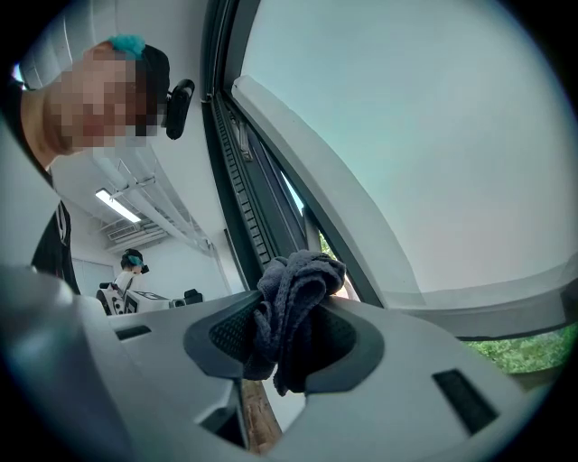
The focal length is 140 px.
Can you tell how far pixel column 250, row 129 is from the camera? Tell me briefly.
Answer: About 29.8 cm.
Is pixel column 209, row 115 located more distant from the camera compared to pixel column 366, row 245? Return a boolean.
Answer: True
For pixel column 271, row 153 and pixel column 253, row 310, how much farther from the camera is the first? Tell me briefly.
Answer: I'd say 17.5 cm.
Looking at this photo, what's the depth of pixel column 217, row 126? Tell me briefly.
Answer: I'd say 26.9 cm.
What depth would a depth sensor at the camera report for pixel column 280, row 124? Tell me briefly.
Answer: About 27.2 cm.
what's the real distance pixel column 209, row 115 to pixel column 217, row 126
Tell me briefly.
Answer: 9.5 cm
How far is pixel column 280, row 124 to pixel column 271, row 153? Tell me briefly.
Answer: Just about 8.5 cm.
